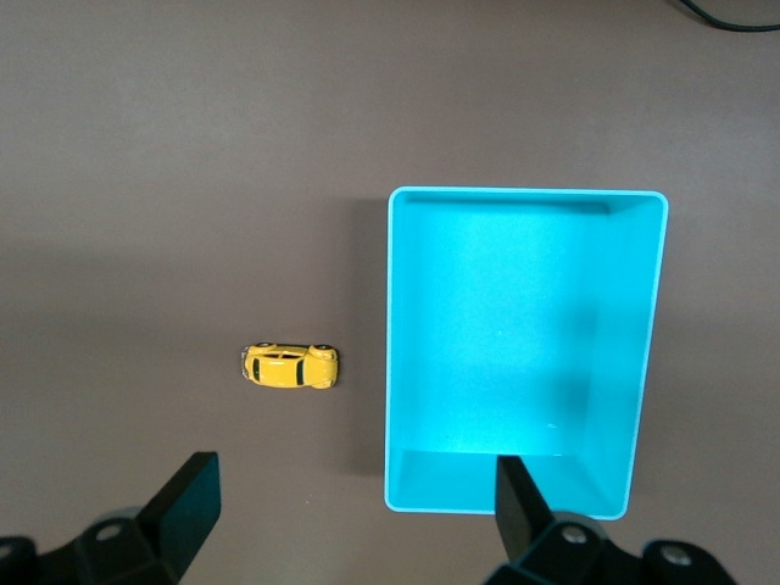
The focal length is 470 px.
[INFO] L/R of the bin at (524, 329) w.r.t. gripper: right
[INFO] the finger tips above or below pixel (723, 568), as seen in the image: above
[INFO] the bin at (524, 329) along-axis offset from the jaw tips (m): 0.366
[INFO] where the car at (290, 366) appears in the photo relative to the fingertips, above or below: above
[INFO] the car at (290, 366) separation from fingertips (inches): 14.6
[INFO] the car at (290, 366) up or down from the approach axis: down
